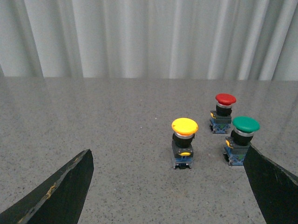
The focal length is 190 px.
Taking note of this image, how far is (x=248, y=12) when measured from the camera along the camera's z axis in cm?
59.3

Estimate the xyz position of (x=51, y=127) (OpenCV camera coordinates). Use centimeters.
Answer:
(-21.0, 2.7, 39.8)

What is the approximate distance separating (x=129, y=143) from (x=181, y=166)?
0.11 m

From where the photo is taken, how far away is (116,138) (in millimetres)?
367

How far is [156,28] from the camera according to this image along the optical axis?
24.42 inches

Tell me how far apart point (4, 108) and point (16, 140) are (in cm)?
17.6

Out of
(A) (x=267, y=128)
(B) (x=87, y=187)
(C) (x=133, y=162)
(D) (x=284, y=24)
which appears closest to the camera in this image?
(B) (x=87, y=187)

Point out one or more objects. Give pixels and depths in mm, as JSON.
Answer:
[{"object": "yellow button", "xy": [184, 143], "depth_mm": 275}]

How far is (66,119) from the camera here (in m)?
0.43

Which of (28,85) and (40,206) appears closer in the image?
(40,206)

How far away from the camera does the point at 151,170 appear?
0.970 ft

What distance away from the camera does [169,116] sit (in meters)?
0.44

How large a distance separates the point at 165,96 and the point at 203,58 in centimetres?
24.0

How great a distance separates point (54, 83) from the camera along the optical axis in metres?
0.63

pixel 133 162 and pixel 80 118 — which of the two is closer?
pixel 133 162

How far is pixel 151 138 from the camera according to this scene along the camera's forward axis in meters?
0.37

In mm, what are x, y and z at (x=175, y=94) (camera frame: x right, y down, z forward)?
(81, -62, 560)

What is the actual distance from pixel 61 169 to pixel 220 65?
69.1 cm
